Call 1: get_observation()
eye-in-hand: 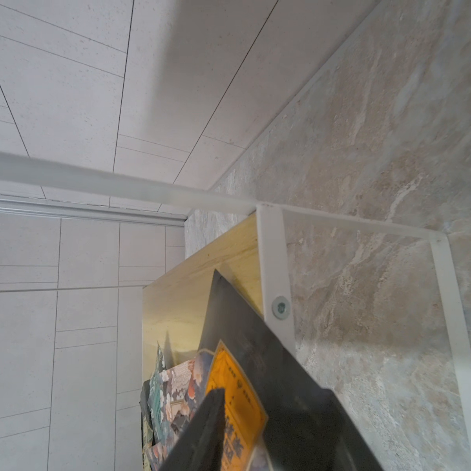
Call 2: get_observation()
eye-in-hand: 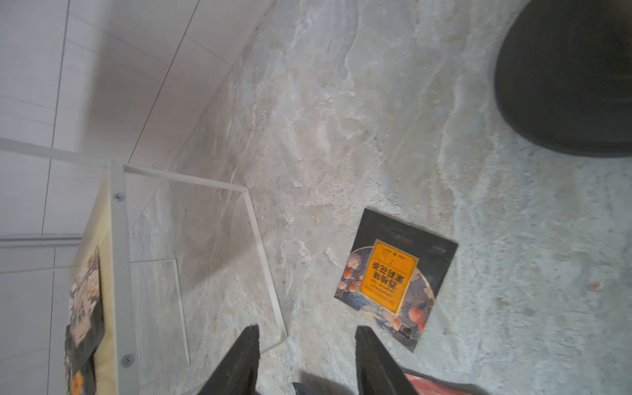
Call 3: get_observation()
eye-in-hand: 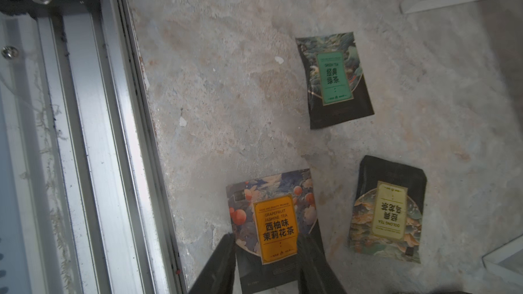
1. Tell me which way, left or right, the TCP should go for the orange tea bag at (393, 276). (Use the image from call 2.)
Right
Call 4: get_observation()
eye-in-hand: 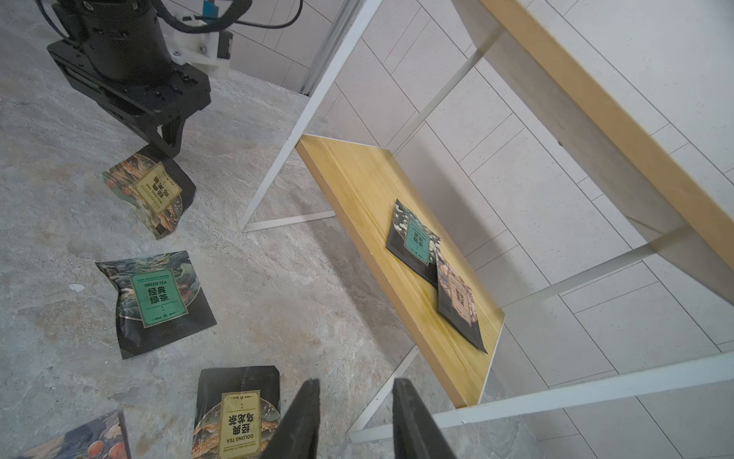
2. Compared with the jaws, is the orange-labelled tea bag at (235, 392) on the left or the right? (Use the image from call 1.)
Left
